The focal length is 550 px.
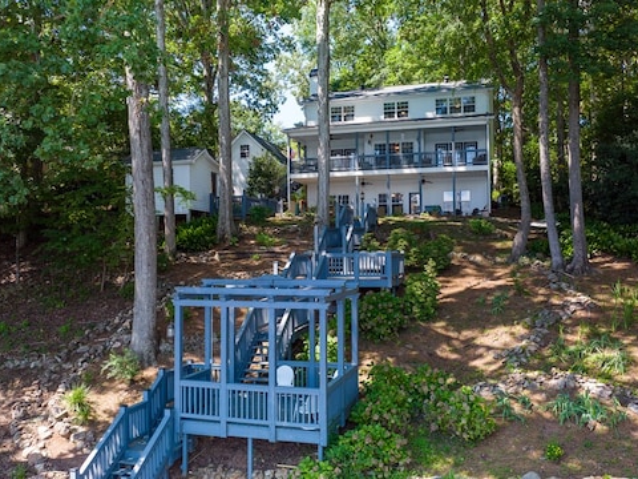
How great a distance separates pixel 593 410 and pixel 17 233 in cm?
1691

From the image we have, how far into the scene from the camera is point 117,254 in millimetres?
15074

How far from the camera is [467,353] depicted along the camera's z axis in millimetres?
12041

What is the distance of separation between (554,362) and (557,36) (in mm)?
9079

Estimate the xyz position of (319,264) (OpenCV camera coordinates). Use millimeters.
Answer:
(21, 608, 13529)

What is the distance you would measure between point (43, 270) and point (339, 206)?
9412 millimetres

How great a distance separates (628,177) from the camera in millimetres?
21290

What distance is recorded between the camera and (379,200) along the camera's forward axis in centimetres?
3091

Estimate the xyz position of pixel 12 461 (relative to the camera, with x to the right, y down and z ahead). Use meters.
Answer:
(-5.63, 4.07, 10.25)

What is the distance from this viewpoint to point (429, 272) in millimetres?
14925

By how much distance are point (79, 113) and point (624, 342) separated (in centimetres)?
1186

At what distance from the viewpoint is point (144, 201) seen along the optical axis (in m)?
12.9

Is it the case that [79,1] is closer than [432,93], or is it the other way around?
[79,1]

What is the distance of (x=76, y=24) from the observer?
9.45m

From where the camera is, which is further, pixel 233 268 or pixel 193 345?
pixel 233 268

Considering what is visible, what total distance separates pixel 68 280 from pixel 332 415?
11168 millimetres

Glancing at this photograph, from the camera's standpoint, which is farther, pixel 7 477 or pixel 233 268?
pixel 233 268

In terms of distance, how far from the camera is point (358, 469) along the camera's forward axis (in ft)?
26.8

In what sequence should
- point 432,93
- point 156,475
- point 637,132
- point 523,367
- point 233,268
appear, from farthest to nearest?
point 432,93, point 637,132, point 233,268, point 523,367, point 156,475

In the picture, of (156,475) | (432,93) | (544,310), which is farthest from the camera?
(432,93)

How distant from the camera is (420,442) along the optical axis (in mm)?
8923

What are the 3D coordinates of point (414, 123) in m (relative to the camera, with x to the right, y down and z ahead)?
(5.01, -6.13, 28.72)

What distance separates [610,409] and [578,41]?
34.6ft
